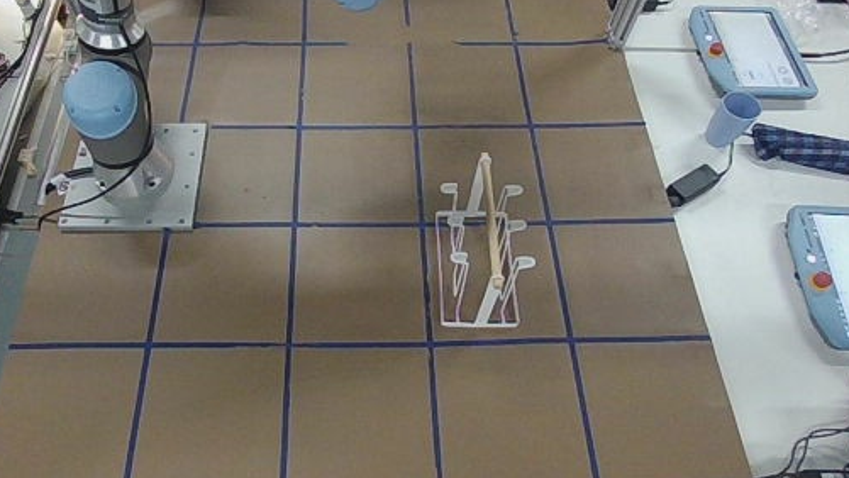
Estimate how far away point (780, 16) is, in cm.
154.0
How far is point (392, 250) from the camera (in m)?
1.155
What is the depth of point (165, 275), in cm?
113.2
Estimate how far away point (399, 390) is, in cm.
102.4
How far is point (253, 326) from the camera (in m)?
1.080
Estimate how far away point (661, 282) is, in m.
1.115
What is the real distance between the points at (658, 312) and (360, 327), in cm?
52.0
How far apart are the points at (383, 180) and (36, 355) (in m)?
0.699
